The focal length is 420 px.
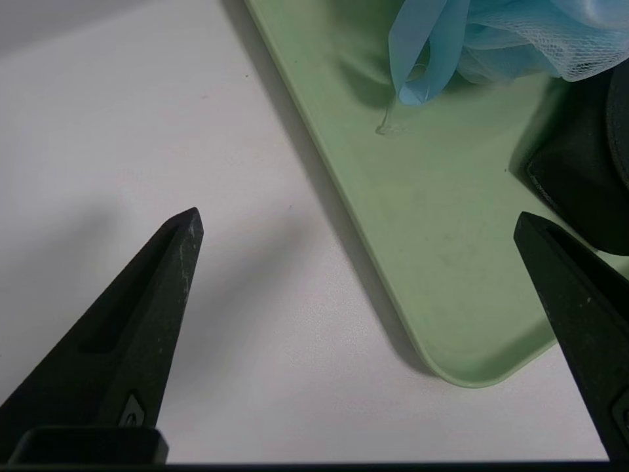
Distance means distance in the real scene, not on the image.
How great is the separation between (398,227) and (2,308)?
0.554 ft

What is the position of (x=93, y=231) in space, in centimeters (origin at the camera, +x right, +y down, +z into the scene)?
(-9.0, -0.2, 17.4)

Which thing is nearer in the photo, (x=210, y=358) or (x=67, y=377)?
(x=67, y=377)

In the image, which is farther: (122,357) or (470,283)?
(470,283)

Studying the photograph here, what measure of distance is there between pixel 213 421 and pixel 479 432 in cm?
13.0

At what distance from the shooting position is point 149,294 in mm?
86

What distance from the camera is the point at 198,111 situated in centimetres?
18.6

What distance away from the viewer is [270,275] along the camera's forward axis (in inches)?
7.45

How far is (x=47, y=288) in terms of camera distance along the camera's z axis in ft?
0.556

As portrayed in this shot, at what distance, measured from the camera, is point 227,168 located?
0.187m

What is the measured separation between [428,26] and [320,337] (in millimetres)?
136

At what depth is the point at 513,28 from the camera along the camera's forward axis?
0.506ft

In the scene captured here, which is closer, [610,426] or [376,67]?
[610,426]

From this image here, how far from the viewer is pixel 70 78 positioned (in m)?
0.175

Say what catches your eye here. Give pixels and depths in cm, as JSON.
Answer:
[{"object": "blue bath puff", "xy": [535, 33], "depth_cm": 15.1}]

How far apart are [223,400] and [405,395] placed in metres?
0.085

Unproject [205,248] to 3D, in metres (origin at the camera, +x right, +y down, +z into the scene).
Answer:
(-0.047, 0.005, 0.184)

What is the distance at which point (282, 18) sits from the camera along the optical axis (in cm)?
19.4
